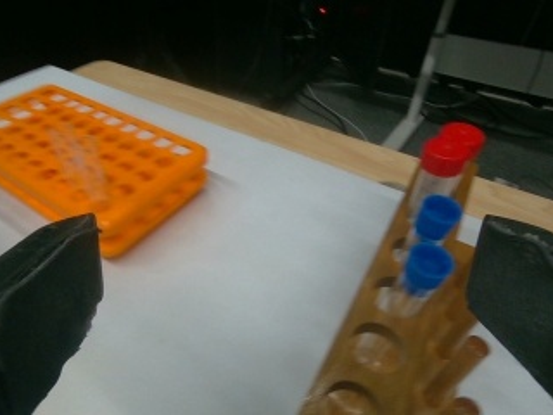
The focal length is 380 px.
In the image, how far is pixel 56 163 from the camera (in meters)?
0.306

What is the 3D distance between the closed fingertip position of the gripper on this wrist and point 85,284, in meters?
0.055

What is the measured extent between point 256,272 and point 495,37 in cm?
175.3

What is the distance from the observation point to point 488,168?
1507 millimetres

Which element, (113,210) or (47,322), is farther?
(113,210)

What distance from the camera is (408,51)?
1973mm

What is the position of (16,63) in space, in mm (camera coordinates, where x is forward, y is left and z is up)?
(1066, 788, 438)

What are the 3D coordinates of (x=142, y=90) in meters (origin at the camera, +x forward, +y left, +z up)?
(0.555, 0.204, 0.178)

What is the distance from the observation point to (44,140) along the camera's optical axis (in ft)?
1.077

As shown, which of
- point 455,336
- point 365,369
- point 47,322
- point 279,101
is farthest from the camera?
point 279,101

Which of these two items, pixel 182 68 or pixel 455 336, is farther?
pixel 182 68

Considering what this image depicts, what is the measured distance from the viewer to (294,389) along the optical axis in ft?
0.748

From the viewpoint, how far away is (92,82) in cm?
52.8

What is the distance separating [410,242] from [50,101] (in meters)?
0.388

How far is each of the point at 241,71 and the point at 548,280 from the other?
1638mm

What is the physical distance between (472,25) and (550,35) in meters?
0.271

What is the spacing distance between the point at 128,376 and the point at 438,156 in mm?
216

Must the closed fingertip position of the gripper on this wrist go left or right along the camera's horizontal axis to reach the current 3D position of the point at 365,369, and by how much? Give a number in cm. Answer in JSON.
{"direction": "right", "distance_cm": 3.6}

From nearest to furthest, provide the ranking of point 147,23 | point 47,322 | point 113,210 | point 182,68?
point 47,322, point 113,210, point 147,23, point 182,68

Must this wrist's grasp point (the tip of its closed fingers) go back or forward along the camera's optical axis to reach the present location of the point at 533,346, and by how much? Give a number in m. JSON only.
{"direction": "back", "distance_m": 0.039}

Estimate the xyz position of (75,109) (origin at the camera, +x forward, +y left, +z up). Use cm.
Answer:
(37.3, 21.0, 10.2)

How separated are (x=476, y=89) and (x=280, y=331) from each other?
2.020m

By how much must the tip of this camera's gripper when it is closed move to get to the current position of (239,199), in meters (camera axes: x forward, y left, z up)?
(0.241, 0.035, 0.014)

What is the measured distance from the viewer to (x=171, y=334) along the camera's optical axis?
248 mm

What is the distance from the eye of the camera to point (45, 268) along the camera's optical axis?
0.062 metres

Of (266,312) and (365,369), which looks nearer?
(365,369)

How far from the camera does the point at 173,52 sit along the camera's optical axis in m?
1.586
